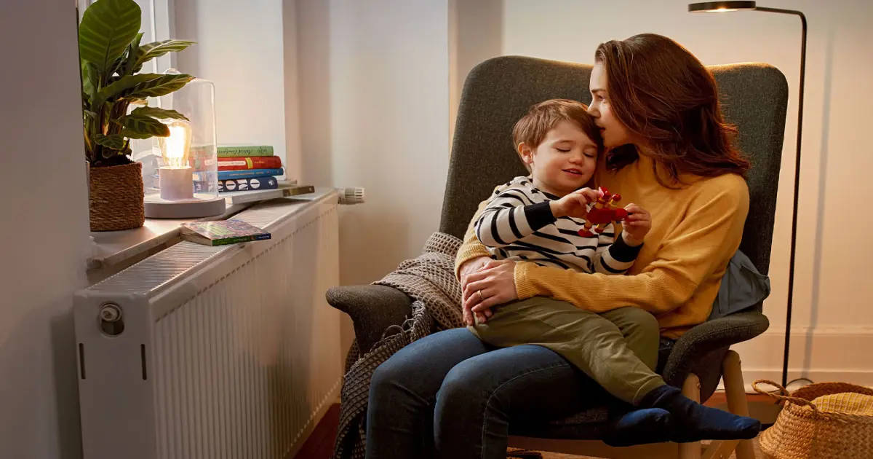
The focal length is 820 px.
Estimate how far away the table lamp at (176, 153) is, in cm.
191.3
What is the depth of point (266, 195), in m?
2.041
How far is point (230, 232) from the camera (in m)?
1.538
